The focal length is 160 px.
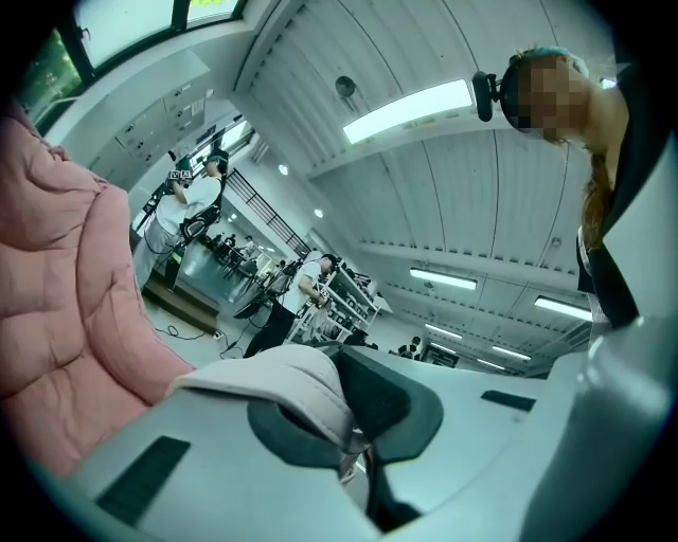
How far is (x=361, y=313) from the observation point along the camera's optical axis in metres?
4.029

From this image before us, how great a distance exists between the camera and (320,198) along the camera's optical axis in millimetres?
2936

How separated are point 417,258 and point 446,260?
0.547m

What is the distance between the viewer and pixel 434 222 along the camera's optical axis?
7.327 feet

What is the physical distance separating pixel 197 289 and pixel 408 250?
3.863 m

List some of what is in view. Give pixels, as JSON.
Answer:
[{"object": "seat", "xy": [64, 317]}, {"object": "strap", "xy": [281, 371]}]

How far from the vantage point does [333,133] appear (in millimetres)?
1860

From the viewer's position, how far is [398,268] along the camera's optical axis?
390.4cm

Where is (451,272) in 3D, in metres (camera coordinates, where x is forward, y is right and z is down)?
(2.854, 2.312, 0.071)

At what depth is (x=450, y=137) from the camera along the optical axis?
3.798ft

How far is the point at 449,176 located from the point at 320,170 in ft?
6.392

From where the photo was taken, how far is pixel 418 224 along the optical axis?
2.472 meters

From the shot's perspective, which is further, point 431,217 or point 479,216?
point 431,217

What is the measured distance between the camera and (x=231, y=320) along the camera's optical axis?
2.414 m

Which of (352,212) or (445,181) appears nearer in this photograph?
(445,181)

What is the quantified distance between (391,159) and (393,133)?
1.246 ft

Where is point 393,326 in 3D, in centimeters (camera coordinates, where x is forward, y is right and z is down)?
(491.9, 182.8, 188.0)

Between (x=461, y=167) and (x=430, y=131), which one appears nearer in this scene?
(x=430, y=131)
